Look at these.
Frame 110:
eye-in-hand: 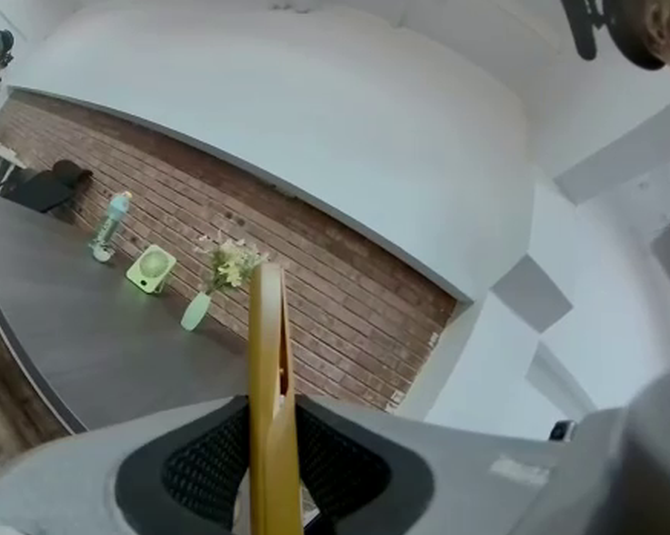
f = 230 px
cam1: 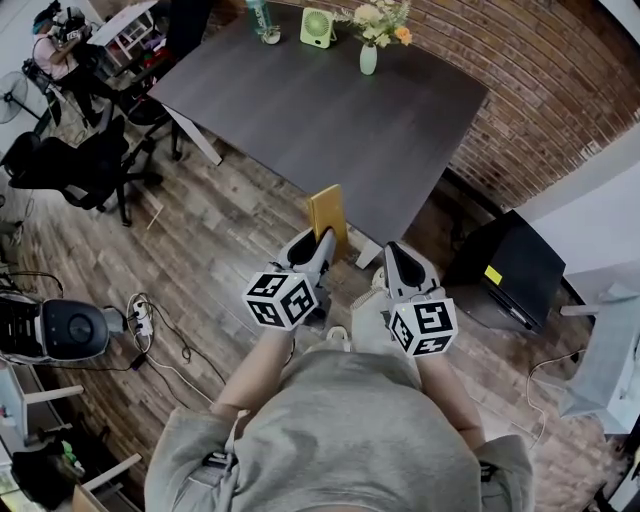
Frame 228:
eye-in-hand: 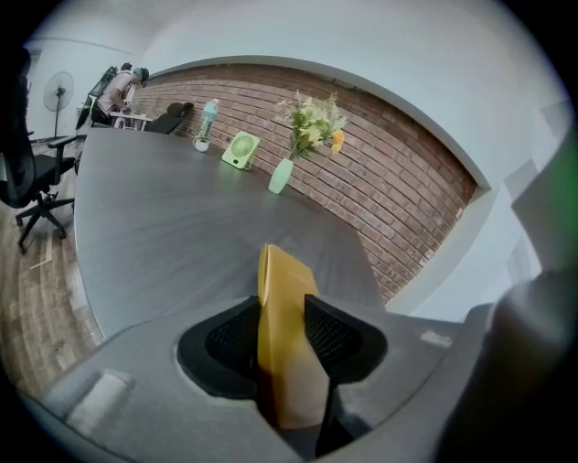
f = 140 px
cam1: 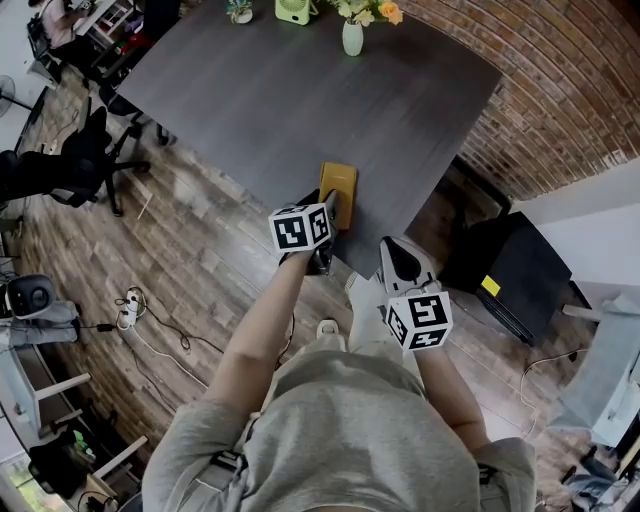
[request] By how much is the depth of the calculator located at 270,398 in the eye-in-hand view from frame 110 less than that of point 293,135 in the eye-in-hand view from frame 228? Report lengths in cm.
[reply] 30.5
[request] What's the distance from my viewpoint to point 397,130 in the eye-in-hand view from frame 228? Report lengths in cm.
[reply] 51.2
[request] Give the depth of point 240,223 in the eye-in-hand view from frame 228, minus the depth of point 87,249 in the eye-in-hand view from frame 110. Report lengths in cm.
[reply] -32.9
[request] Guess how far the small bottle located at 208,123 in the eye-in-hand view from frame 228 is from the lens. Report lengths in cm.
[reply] 55.1
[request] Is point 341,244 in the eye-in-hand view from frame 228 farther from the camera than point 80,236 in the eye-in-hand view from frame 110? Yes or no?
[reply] no
